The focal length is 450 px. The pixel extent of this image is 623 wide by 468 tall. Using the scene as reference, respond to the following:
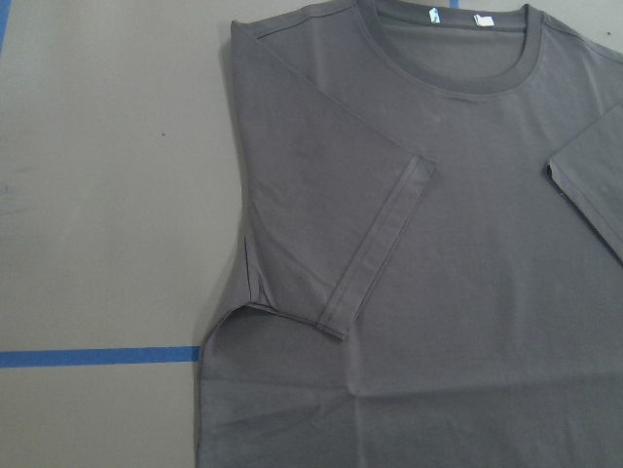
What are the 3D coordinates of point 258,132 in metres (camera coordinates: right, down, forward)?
(-0.044, -0.085, 0.369)

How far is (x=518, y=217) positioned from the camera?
0.391m

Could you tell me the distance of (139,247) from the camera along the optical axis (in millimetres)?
323

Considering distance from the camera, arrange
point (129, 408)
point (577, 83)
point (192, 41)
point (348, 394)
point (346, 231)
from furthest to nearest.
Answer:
1. point (577, 83)
2. point (192, 41)
3. point (346, 231)
4. point (348, 394)
5. point (129, 408)

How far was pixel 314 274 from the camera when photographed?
0.340m

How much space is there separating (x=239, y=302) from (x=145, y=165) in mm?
127

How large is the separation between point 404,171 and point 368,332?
0.141 metres

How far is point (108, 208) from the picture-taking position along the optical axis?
12.86 inches

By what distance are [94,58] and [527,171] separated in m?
0.380

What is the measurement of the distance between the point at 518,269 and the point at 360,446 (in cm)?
19.2

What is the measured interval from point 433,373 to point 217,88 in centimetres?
28.2

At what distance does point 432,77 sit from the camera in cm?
42.2

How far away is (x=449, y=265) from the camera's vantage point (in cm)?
36.4

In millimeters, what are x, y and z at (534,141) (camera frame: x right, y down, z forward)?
(208, -88, 421)

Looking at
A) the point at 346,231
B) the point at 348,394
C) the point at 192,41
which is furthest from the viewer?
the point at 192,41

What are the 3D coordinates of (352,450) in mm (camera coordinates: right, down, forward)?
(28, 146, 308)

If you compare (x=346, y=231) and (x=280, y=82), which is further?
(x=280, y=82)

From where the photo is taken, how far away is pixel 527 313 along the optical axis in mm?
365

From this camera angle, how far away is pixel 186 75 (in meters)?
0.372

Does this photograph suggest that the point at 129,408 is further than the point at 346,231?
No

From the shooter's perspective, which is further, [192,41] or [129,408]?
[192,41]

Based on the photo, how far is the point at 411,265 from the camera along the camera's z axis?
0.358m

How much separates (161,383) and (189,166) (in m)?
0.159
